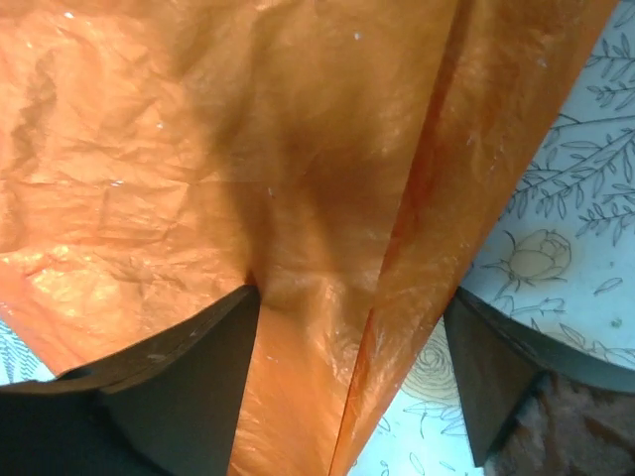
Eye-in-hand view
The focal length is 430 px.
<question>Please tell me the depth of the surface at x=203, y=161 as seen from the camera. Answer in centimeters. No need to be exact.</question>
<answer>15 cm</answer>
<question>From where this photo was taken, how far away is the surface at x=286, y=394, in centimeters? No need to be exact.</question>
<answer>17 cm</answer>
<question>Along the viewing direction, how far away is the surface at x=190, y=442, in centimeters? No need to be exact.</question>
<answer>9 cm</answer>
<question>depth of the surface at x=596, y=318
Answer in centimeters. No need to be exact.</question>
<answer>13 cm</answer>
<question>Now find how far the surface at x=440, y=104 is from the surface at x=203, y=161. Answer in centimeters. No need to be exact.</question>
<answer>8 cm</answer>
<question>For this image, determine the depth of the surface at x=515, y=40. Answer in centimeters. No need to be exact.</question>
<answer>11 cm</answer>
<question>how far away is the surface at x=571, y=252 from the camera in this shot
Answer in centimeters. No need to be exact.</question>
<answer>12 cm</answer>
